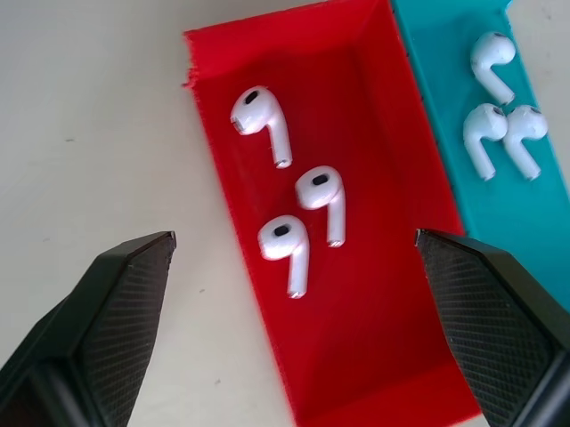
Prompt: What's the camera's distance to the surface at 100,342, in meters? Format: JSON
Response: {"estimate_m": 0.060}

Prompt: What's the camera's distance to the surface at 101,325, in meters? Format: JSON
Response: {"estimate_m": 0.061}

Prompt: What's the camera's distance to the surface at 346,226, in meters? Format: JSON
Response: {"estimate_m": 0.196}

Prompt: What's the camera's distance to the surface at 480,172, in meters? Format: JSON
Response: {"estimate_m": 0.207}

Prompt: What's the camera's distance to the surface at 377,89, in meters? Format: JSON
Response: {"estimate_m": 0.202}

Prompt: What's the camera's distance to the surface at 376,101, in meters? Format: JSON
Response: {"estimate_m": 0.206}

